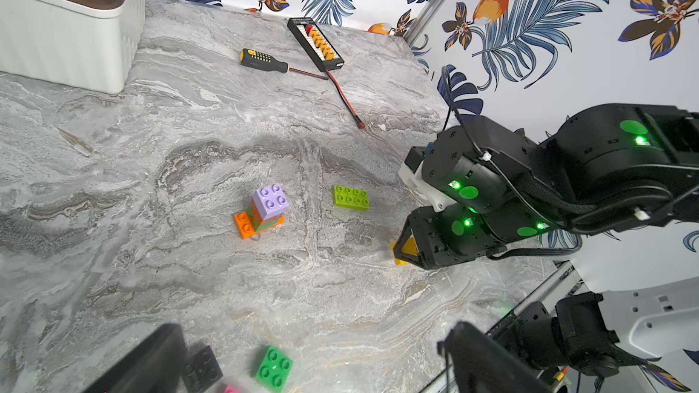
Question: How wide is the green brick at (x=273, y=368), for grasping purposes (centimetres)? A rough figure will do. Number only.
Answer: 3

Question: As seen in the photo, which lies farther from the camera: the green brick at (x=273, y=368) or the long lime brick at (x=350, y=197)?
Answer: long lime brick

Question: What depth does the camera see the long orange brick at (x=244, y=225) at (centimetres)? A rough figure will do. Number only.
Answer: 38

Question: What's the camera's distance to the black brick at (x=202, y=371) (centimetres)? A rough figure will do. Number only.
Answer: 28

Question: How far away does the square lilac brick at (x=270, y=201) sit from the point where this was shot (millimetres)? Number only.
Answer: 348

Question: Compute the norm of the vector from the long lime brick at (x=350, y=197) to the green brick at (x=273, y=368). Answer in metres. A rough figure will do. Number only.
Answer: 0.25

